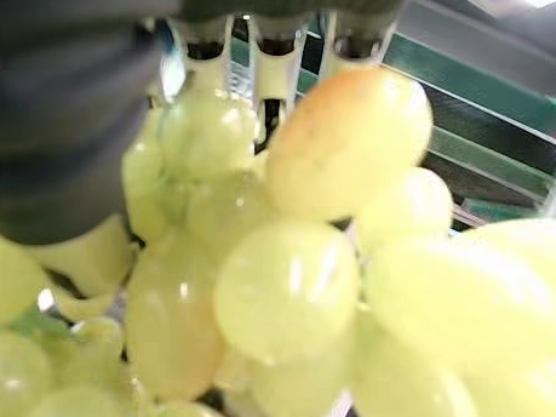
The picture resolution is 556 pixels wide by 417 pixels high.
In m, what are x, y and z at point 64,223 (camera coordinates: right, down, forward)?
(-0.039, 0.003, 0.065)

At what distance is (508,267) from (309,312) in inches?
1.61

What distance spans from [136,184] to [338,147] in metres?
0.056

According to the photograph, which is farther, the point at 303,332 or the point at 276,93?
the point at 276,93

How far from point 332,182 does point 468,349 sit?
1.70 inches

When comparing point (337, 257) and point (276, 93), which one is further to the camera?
point (276, 93)

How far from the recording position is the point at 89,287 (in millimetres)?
83

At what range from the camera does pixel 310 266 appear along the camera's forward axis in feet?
0.256

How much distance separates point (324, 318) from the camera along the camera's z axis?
77 mm

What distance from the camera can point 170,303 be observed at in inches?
3.40

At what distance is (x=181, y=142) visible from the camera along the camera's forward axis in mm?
107

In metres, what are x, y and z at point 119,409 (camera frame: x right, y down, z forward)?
(-0.039, 0.050, 0.089)

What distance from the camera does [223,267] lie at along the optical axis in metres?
0.086

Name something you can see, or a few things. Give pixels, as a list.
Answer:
- grapes [308,280]

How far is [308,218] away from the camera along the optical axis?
0.085 meters

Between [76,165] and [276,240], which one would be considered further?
[276,240]

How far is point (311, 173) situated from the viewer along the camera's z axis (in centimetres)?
8.2

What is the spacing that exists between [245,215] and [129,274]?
0.033m
